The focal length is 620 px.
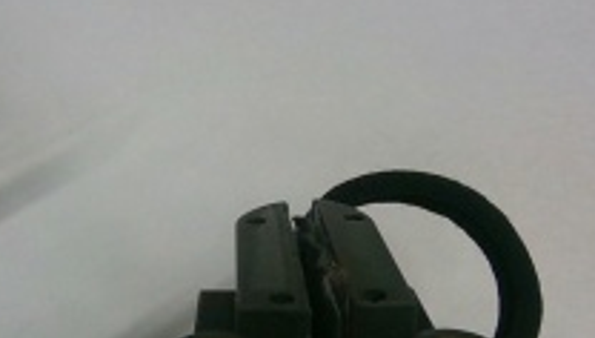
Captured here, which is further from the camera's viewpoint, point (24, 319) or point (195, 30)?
point (195, 30)

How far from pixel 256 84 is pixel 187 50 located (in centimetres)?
2.9

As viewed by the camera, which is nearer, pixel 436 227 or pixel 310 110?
pixel 436 227

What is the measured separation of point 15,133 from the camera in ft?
0.629

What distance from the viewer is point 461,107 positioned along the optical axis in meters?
0.226

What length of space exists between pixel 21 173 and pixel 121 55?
0.059 metres

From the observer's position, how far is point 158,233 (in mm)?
176

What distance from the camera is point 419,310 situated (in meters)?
0.080

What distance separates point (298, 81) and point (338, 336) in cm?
15.4

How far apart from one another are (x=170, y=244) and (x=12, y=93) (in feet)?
0.262

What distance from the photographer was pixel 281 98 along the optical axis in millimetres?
217

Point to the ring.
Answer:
(490,250)

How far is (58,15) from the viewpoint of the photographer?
229 mm

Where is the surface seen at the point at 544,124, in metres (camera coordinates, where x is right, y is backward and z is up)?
(0.085, -0.226, 0.015)

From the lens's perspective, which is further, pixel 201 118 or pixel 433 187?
pixel 201 118

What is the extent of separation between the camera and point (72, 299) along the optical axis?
0.159 meters

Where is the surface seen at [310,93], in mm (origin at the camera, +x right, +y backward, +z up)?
(4, -220, 26)

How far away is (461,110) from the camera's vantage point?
0.225 m
